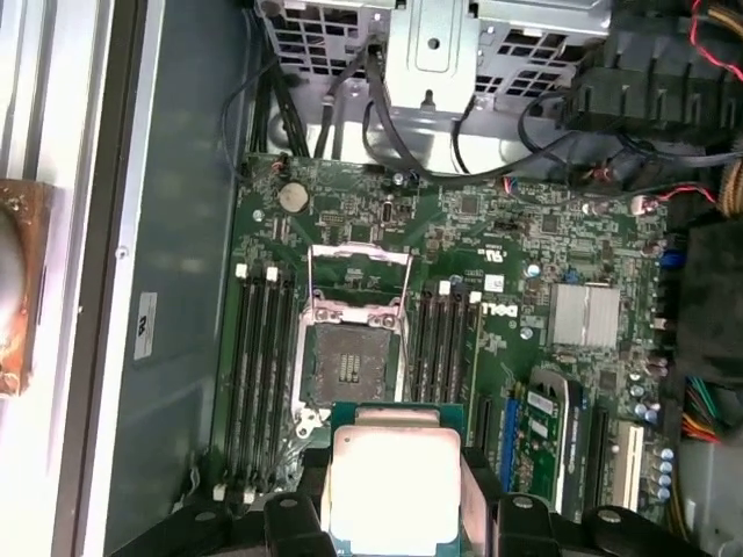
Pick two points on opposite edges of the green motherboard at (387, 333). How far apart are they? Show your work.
True size: about 29.9 cm
Edge pixels: (223, 320), (648, 356)
Size in the image = sqrt((648 - 223)^2 + (356 - 320)^2) = 427 px
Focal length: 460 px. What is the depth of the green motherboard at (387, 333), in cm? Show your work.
Depth = focal length * true size / size in the image = 460 * 29.9 / 427 = 32.2 cm
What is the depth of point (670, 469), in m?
0.32
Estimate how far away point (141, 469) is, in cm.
21.9
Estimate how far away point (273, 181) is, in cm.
32.2
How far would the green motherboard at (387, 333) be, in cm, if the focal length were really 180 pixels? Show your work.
Depth = focal length * true size / size in the image = 180 * 29.9 / 427 = 12.6 cm
